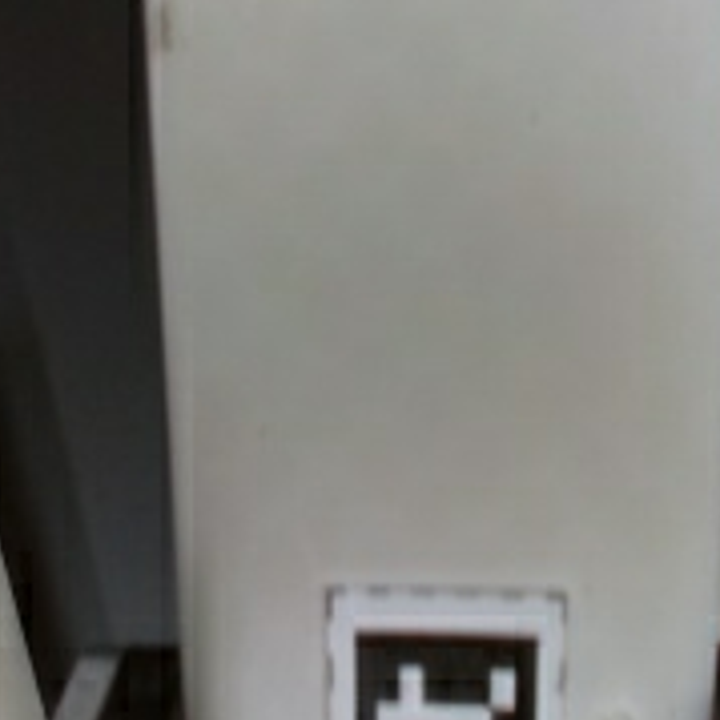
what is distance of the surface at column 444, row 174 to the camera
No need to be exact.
About 6 cm.
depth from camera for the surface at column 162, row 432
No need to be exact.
About 26 cm.
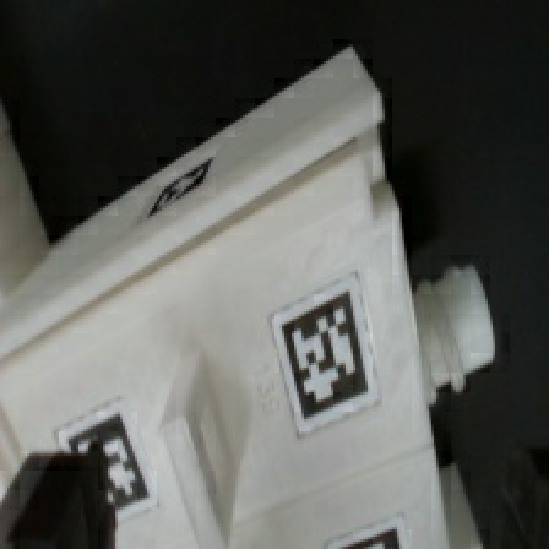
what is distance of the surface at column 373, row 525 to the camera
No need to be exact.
About 12 cm.
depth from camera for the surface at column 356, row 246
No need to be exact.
About 10 cm.
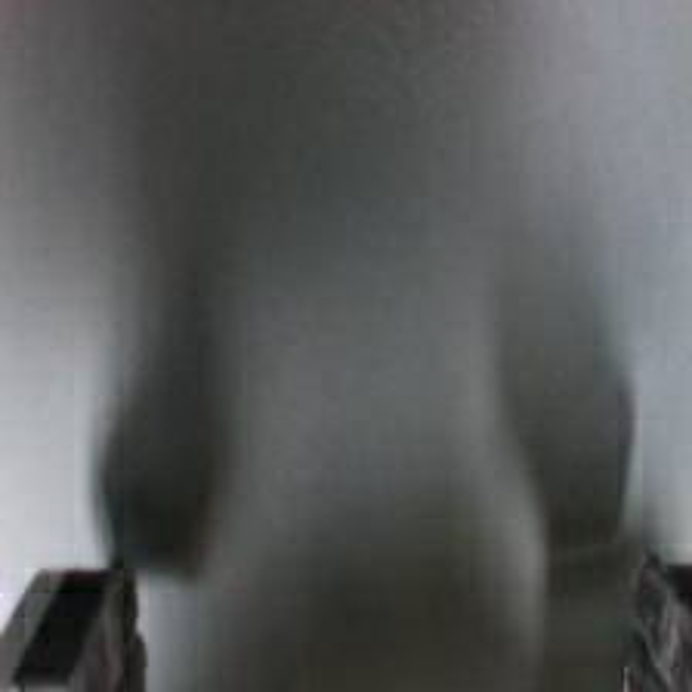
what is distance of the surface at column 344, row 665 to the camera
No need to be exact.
About 10 cm.
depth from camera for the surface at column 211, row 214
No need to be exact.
About 8 cm.
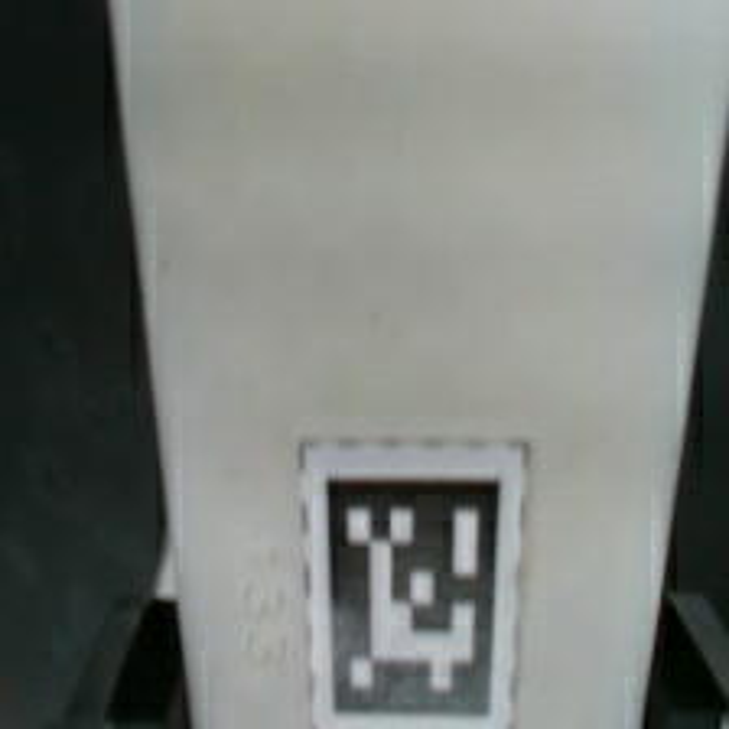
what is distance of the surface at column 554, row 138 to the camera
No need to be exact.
About 5 cm.
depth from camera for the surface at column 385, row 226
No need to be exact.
About 5 cm.
